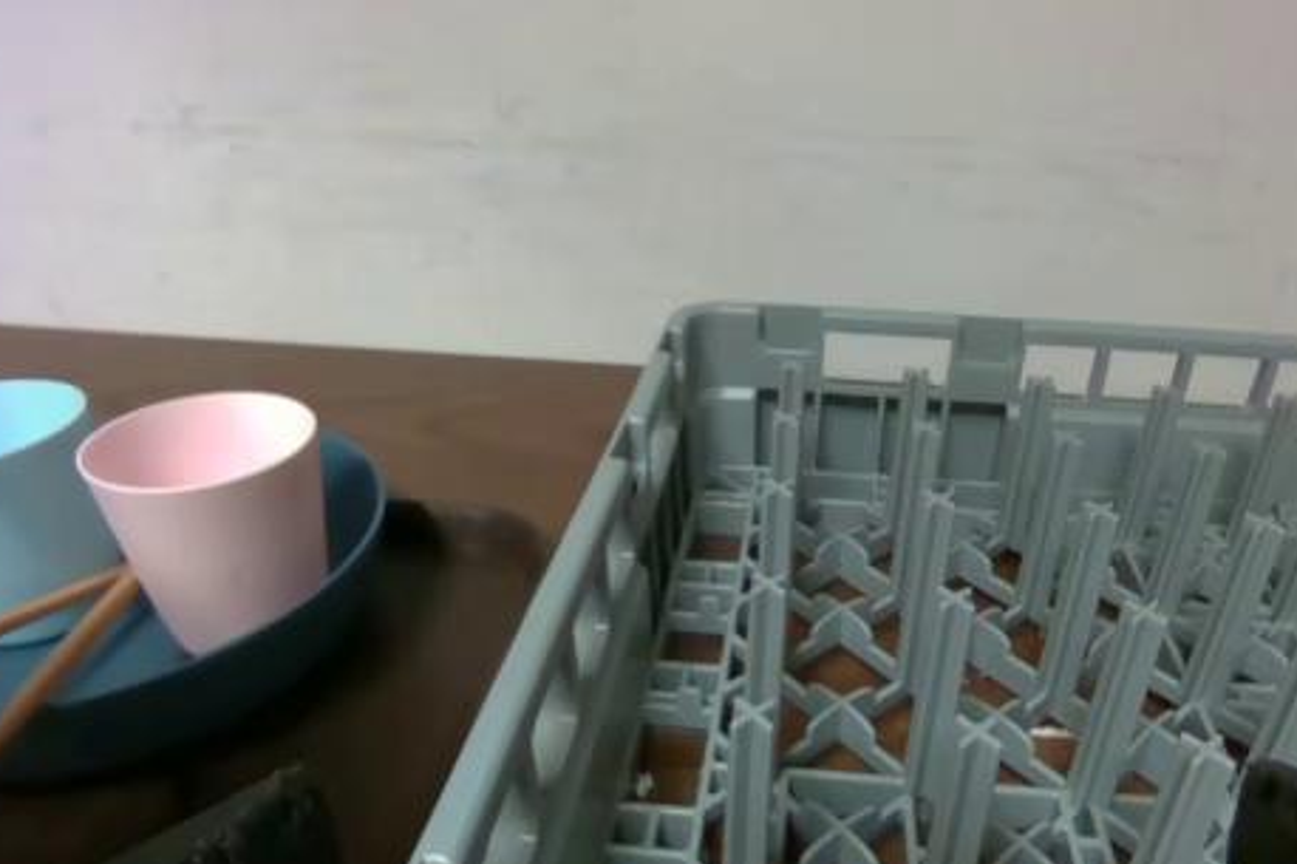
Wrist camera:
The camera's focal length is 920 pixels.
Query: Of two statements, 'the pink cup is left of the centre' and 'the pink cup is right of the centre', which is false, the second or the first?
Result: The second.
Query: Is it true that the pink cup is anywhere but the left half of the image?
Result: No.
